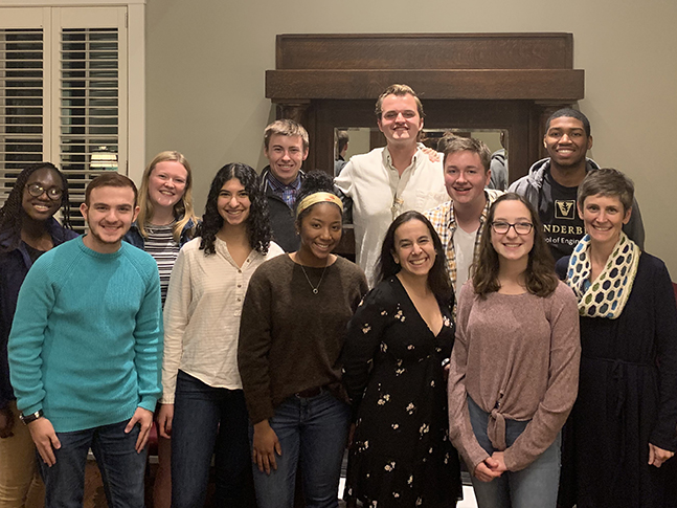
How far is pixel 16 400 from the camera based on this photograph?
2.00 meters

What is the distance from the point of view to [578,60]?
3.32 m

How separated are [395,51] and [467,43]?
38 cm

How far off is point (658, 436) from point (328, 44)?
2.47 metres

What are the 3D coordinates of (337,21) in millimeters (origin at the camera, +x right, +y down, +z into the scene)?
(-6, -1252, 3393)

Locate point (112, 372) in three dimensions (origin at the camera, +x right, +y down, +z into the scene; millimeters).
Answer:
(-667, 349, 1851)

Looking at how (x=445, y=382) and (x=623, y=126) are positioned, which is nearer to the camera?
(x=445, y=382)

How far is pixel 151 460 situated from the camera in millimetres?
3409

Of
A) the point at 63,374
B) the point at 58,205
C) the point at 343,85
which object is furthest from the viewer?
the point at 343,85

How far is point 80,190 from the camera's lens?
353 cm

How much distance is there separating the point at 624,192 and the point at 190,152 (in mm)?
2347

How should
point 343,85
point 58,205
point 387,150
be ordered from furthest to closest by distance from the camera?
1. point 343,85
2. point 387,150
3. point 58,205

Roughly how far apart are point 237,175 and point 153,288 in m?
0.45

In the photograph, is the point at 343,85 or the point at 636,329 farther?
the point at 343,85

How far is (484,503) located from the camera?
188 centimetres

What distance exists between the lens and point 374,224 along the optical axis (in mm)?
2480

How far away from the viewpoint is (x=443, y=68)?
332cm

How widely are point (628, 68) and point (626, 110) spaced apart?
0.71 feet

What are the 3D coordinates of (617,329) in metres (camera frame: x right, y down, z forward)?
(0.82, 0.22, 1.85)

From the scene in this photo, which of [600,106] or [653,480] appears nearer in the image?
[653,480]

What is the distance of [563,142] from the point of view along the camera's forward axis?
7.40 feet

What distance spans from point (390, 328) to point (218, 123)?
6.63 feet

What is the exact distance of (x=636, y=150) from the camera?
3334 millimetres
